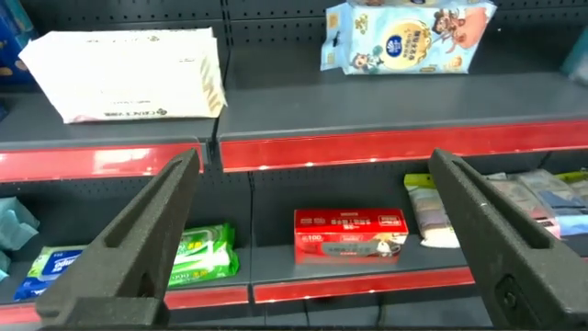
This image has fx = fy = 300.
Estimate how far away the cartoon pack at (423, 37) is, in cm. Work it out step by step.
Actual span ≈ 23.8 cm
Edges: (326, 37), (480, 37)
Span in the image = 480 − 326 = 154 px
Depth = focal length × actual span ÷ span in the image = 300 × 23.8 ÷ 154 = 46.4 cm
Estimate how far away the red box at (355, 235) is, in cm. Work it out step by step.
Actual span ≈ 23.4 cm
Edges: (295, 236), (406, 235)
Span in the image = √((406 − 295)² + (236 − 235)²) = 111 px
Depth = focal length × actual span ÷ span in the image = 300 × 23.4 ÷ 111 = 63.2 cm
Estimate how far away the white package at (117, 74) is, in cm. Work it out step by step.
Actual span ≈ 23.1 cm
Edges: (35, 78), (219, 71)
Span in the image = √((219 − 35)² + (78 − 71)²) = 184 px
Depth = focal length × actual span ÷ span in the image = 300 × 23.1 ÷ 184 = 37.7 cm
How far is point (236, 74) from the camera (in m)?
0.538
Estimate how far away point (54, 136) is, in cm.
40.1
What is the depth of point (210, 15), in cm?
57.9
